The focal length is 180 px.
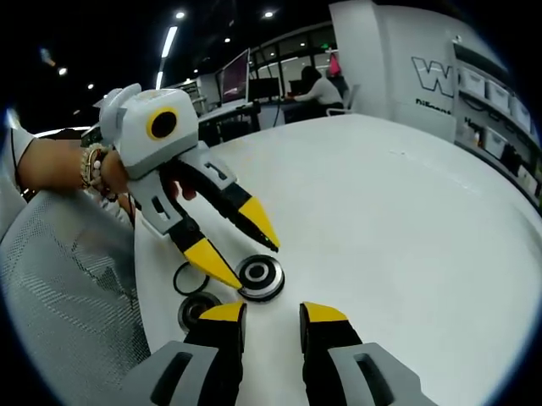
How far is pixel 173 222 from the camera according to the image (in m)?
0.121

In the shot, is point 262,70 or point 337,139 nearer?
point 337,139

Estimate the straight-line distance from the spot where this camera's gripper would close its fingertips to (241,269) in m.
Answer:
0.041

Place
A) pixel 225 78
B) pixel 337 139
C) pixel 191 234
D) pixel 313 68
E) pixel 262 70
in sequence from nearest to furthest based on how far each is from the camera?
pixel 191 234 → pixel 337 139 → pixel 225 78 → pixel 313 68 → pixel 262 70

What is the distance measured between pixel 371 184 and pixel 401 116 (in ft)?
6.959

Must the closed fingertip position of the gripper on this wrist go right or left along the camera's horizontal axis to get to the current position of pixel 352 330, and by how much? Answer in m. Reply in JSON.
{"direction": "right", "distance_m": 0.035}

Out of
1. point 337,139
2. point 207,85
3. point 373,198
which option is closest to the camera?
point 373,198

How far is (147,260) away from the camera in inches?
7.44

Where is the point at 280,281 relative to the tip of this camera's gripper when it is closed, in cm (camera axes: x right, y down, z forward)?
(0.2, -1.0, 1.0)

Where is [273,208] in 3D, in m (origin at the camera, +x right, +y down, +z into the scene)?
(-0.001, -0.009, 0.240)

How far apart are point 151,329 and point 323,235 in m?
0.208

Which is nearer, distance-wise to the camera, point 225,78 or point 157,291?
point 157,291

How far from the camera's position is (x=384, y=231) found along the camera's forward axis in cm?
18.0

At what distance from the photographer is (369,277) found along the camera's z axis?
0.463 ft

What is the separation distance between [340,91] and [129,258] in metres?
2.535

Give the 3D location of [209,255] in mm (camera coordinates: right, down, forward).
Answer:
(-46, 29, 123)

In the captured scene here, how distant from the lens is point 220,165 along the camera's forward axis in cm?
15.9

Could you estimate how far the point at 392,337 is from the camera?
0.093 metres

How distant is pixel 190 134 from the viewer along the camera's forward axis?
0.133m

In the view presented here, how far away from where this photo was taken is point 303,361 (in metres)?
0.096

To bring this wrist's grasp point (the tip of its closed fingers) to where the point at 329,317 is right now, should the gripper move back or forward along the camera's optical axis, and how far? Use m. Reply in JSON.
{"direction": "back", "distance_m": 0.042}

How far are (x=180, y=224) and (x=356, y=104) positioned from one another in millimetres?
2355

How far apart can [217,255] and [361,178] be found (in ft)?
0.850

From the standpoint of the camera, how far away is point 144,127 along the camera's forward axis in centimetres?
9.2

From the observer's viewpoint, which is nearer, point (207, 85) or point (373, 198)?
point (373, 198)

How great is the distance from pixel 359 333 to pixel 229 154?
47.0 cm

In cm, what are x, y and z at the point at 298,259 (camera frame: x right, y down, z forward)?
(2.4, 4.3, 17.0)
